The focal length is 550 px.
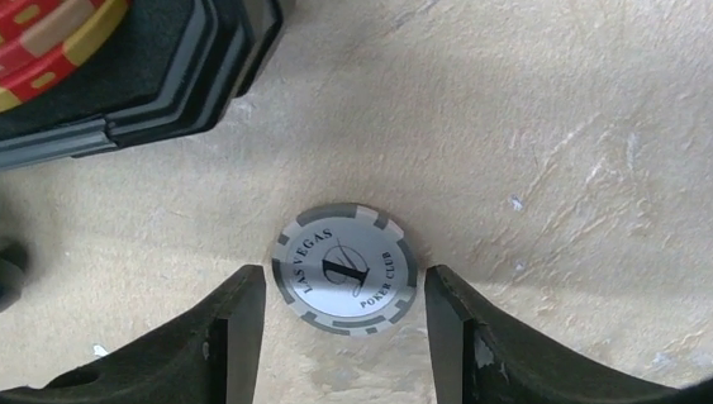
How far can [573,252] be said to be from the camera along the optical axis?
0.148m

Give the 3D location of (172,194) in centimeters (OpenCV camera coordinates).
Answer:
(-5.1, -0.2, 15.1)

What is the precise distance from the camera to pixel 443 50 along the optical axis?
126mm

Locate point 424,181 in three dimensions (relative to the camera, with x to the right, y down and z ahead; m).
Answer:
(0.017, -0.005, 0.142)

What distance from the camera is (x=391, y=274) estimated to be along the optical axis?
5.99 inches

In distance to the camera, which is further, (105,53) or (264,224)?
(264,224)

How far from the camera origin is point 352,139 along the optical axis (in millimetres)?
138

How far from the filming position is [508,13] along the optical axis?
12.1 cm

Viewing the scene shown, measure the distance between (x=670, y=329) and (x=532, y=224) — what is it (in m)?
0.055

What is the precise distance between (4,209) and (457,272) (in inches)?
5.24

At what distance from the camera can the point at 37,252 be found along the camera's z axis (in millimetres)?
166

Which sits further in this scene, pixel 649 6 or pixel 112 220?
pixel 112 220

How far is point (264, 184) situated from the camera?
147 millimetres

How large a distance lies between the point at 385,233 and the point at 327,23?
5.5cm

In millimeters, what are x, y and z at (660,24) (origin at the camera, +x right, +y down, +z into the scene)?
(65, -38, 119)

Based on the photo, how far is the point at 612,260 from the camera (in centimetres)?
14.8

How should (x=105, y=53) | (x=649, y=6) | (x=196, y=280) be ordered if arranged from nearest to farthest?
(x=105, y=53)
(x=649, y=6)
(x=196, y=280)

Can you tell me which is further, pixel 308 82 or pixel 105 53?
pixel 308 82

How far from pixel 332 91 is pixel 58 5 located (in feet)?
0.230

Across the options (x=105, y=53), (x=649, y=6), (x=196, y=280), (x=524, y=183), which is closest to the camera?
(x=105, y=53)

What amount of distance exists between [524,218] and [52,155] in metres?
0.109

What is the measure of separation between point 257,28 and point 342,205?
73 mm

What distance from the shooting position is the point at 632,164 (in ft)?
0.440
